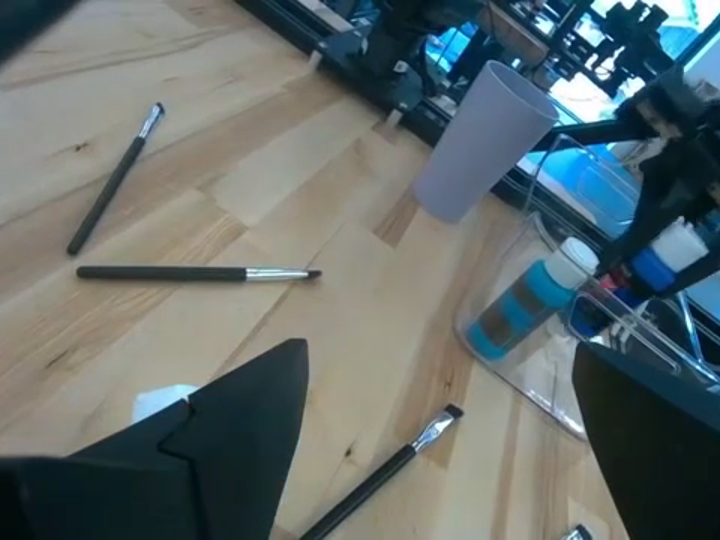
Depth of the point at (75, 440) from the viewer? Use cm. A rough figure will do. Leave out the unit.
20

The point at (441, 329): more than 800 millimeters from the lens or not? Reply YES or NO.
NO.

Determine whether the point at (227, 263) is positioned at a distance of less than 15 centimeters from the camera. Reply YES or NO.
NO.

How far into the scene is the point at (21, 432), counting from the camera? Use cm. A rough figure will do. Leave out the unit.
19

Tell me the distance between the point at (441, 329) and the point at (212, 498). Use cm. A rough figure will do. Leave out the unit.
30

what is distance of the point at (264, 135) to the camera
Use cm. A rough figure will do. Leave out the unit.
40

